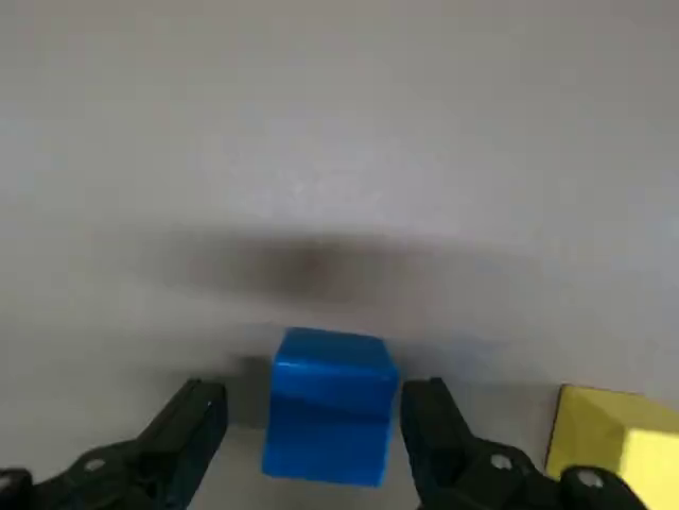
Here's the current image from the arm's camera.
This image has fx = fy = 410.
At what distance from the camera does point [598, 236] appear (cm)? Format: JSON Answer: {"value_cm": 20.5}
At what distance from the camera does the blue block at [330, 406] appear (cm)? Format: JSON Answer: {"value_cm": 15.8}
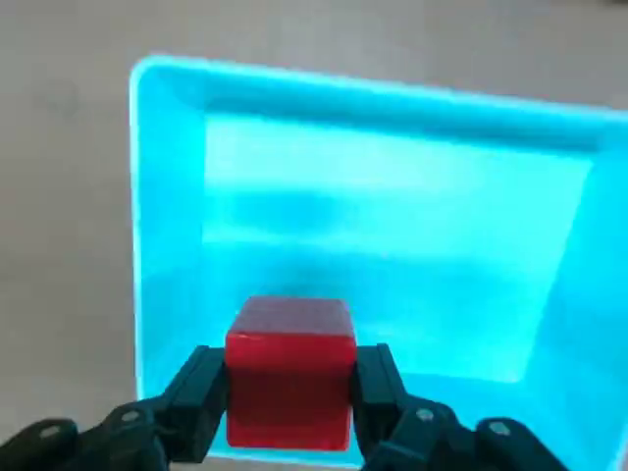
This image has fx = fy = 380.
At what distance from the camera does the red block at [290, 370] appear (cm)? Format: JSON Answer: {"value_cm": 12.5}
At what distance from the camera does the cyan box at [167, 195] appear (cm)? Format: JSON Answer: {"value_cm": 23.7}
